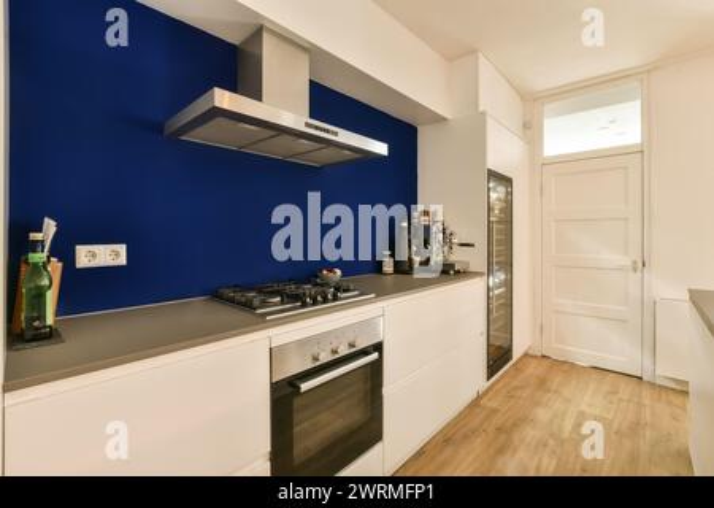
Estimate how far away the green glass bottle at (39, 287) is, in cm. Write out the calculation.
Endpoints: (37, 232), (37, 341)
Physical size: about 31.1 cm
Size in pixels = 341 - 232 = 109 px
Focal length: about 350 px
Distance from the camera = focal length * physical size / size in pixels = 350 * 31.1 / 109 = 99.9 cm
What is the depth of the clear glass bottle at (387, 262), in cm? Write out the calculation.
Endpoints: (387, 250), (388, 274)
Physical size: about 18.0 cm
Size in pixels = sqrt((388 - 387)^2 + (274 - 250)^2) = 24 px
Distance from the camera = focal length * physical size / size in pixels = 350 * 18.0 / 24 = 262.5 cm
